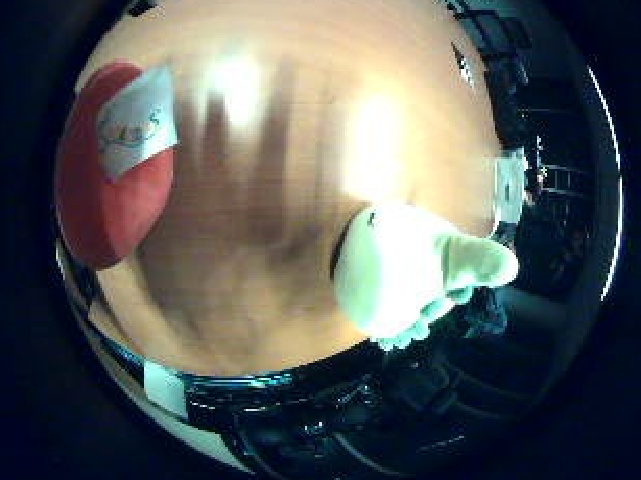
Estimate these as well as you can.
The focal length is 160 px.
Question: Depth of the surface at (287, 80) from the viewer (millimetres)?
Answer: The depth is 84 mm.

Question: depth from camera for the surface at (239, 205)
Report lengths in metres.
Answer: Approximately 0.115 m.

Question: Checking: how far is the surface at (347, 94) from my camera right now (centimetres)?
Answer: It's about 10.6 cm away.

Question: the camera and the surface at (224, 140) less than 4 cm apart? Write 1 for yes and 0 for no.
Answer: 0

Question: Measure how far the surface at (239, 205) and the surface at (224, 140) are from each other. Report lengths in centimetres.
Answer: ~5.2 cm

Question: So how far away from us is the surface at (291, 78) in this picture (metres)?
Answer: I'd say 0.084 m.

